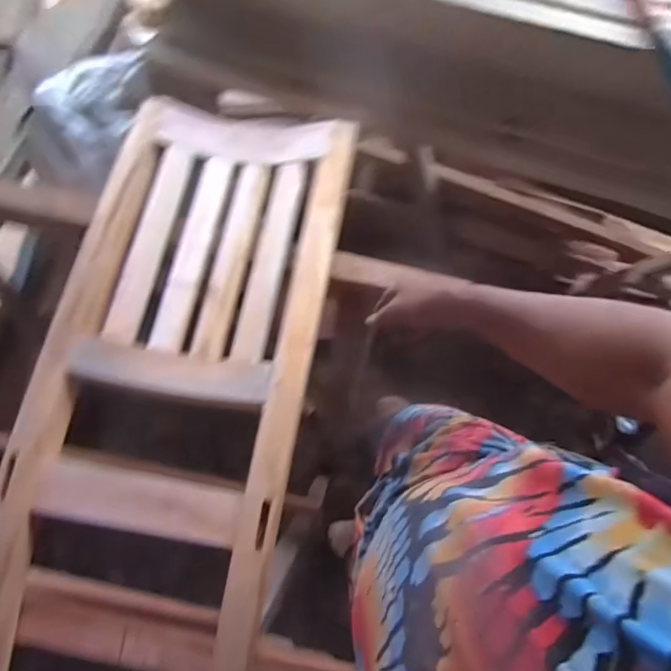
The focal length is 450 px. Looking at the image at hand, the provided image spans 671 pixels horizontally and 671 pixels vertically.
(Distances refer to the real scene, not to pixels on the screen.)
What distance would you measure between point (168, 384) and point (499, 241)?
129.0 centimetres

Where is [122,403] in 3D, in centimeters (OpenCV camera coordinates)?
(-65.0, 21.5, 133.7)

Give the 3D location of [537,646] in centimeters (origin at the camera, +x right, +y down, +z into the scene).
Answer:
(7.9, 12.3, 16.5)

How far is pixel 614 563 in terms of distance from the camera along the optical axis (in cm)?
16.3

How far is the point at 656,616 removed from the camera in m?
0.139

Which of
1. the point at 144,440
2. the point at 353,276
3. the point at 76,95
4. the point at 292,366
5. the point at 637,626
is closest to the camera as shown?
the point at 637,626

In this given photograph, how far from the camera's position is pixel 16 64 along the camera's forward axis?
5.909ft

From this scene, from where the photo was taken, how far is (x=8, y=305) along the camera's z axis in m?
1.219

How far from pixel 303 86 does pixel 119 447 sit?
1.083 metres

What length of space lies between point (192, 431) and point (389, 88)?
3.584 feet

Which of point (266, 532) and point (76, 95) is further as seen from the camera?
point (76, 95)

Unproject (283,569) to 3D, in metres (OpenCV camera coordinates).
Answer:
(-0.101, 0.462, 0.831)

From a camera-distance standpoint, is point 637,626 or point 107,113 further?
point 107,113

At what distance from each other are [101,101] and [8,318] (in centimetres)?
65.1

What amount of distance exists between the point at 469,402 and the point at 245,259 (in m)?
0.912

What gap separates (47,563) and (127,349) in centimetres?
91.9

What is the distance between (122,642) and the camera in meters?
0.578

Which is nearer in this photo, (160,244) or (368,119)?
(160,244)

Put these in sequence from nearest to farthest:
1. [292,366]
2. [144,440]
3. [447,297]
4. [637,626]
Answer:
[637,626]
[447,297]
[292,366]
[144,440]

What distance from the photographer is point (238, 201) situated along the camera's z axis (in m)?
0.776

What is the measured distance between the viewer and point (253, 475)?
580 mm

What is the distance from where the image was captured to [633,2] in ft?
2.511

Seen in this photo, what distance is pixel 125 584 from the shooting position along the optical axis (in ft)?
4.041
